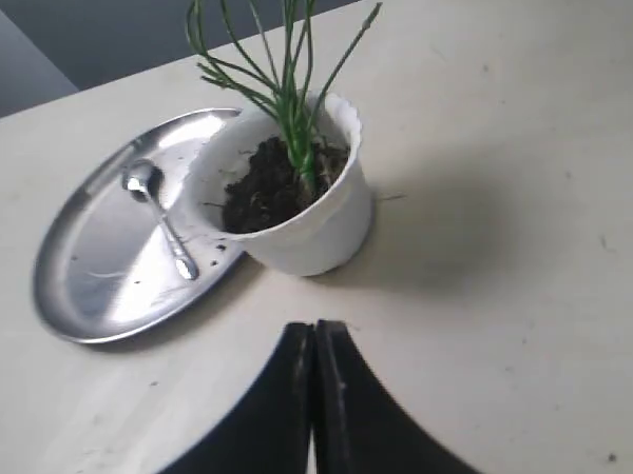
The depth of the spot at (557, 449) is 244 mm.
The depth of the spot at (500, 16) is 457 mm.
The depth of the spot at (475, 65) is 431 mm.
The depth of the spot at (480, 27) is 459 mm.
